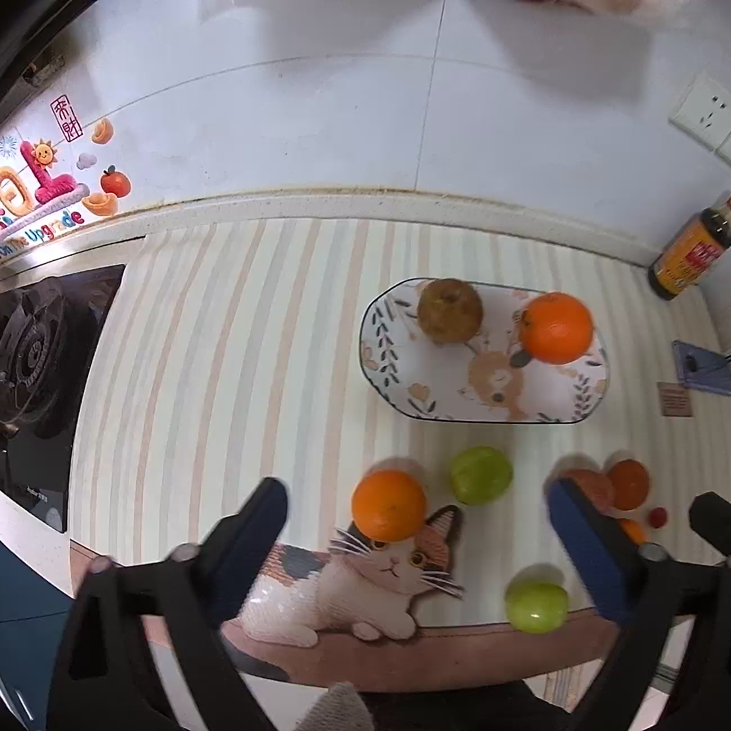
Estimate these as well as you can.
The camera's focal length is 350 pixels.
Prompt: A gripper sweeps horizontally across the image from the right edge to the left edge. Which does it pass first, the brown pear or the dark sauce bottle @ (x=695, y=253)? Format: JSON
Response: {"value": "the dark sauce bottle"}

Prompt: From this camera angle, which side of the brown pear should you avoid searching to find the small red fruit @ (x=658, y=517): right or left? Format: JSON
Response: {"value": "left"}

